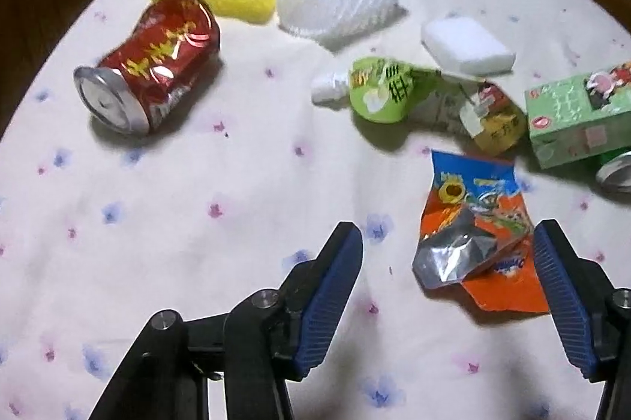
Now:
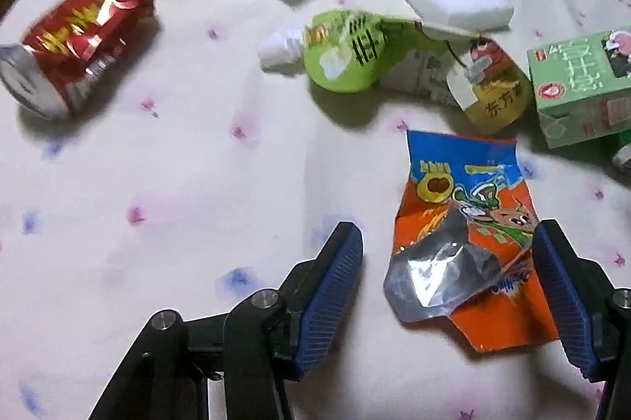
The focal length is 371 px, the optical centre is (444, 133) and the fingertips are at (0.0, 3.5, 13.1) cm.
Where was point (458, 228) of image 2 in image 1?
[468, 225]
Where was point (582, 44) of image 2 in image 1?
[567, 84]
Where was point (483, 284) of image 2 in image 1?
[487, 262]
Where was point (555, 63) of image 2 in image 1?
[545, 100]
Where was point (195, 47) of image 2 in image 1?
[255, 82]
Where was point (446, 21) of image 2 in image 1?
[458, 68]
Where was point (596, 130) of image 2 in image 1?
[578, 153]
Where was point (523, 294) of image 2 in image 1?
[519, 276]
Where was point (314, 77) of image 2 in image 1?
[359, 111]
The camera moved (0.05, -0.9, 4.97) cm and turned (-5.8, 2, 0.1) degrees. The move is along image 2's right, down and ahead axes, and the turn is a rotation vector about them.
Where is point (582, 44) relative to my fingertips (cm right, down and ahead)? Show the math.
Match in image 1: (567, 84)
Lens distortion: too large to triangulate
Depth ≈ 18.0 cm
Right of the camera ≈ 7.2 cm
Down from the camera ≈ -4.7 cm
From the fingertips = (right, down, depth) - fingertips = (7.2, -4.7, 18.0) - (0.0, 3.5, 13.1) = (7.2, -8.2, 4.9) cm
If I closed now, would that point be between the fingertips? no
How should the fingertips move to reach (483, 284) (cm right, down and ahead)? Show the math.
Match in image 1: (487, 262)
Lens distortion: small
Corrected for the turn = (487, 262) rotated by (5.8, -2, -0.1) degrees = (473, 221)
Parallax in y = 221 - 284 = -63 px
Pixels from centre = 221 - 133 = 88 px
Depth = (focal length * move down - pixels from centre * move ahead) / parallax = (371 * (-0.9) - 88 * 4.97) / (-63) = (-333.9 - 437.36) / (-63) = -771.26 / (-63) = 12.2 cm
Right of the camera ≈ 1.4 cm
Down from the camera ≈ 5.3 cm
From the fingertips = (right, down, depth) - fingertips = (1.4, 5.3, 12.2) - (0.0, 3.5, 13.1) = (1.4, 1.8, -0.9) cm
If I closed now, would that point be between the fingertips? maybe
